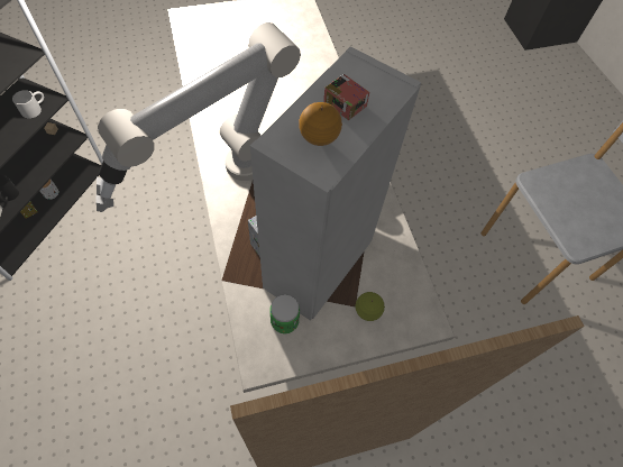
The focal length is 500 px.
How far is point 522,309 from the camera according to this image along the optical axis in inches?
90.39

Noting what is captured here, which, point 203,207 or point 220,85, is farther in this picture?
point 203,207

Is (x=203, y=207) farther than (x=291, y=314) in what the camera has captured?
Yes

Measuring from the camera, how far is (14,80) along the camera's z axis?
185.5cm

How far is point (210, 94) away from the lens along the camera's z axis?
1209 millimetres

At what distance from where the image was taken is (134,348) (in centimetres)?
212.0

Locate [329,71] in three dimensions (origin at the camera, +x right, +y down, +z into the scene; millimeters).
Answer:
(34, -307, 954)

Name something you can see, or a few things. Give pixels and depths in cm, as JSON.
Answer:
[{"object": "box", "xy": [346, 97], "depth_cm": 87.3}, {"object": "jar", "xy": [284, 313], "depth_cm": 124.0}]

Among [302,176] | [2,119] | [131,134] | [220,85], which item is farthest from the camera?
[2,119]

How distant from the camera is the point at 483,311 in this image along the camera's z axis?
2281 millimetres

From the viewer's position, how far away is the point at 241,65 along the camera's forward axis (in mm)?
1224

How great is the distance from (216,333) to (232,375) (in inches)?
7.78

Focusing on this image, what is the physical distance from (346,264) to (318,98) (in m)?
0.520

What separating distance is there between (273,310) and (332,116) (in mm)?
587

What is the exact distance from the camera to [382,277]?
141.0 cm

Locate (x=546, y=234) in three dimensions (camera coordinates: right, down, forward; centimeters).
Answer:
(116.9, 0.3, 250.4)

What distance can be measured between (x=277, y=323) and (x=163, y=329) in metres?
1.087

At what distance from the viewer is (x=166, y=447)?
1.935 m
